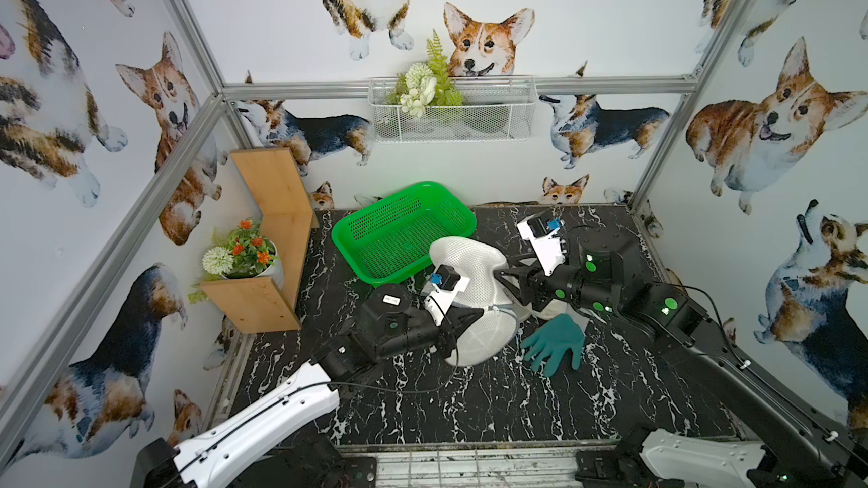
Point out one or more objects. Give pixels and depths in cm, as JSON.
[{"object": "potted flower plant", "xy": [245, 252], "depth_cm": 84.0}, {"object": "white flower fern bouquet", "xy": [420, 87], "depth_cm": 81.0}, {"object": "green rubber glove", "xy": [561, 333], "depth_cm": 94.5}, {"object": "wooden shelf", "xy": [254, 305], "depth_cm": 85.3}]
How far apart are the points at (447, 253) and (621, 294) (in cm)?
28.4
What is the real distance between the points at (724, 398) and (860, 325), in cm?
38.8
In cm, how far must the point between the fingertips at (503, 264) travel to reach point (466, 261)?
6.8
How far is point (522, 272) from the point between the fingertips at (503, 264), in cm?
9.0
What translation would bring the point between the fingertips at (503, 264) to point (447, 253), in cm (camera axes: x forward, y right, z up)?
-1.1, -9.9, 1.9
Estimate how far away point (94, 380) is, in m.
0.594
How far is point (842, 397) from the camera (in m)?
0.638
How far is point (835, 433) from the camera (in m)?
0.398
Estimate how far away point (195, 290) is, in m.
0.817
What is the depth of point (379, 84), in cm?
93.4
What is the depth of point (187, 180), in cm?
82.2
